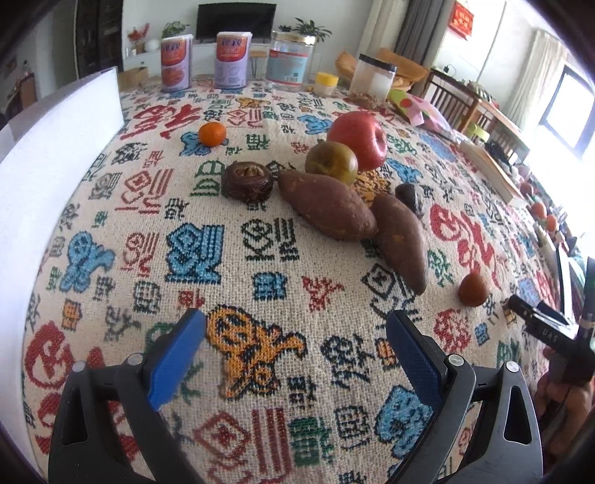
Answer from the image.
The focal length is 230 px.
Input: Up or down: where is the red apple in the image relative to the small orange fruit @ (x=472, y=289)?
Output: Up
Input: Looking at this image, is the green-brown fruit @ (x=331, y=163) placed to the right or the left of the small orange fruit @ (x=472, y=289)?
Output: Left
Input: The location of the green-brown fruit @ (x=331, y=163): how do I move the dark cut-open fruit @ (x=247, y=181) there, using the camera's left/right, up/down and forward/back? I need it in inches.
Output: Right by 2.6 inches, up by 0.7 inches, forward by 0.3 inches
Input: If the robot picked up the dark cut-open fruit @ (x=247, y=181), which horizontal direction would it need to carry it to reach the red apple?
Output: Right
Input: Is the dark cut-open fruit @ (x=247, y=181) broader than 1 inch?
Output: Yes
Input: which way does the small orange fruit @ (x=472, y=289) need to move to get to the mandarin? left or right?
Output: Left
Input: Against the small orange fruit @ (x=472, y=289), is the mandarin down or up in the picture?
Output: Up
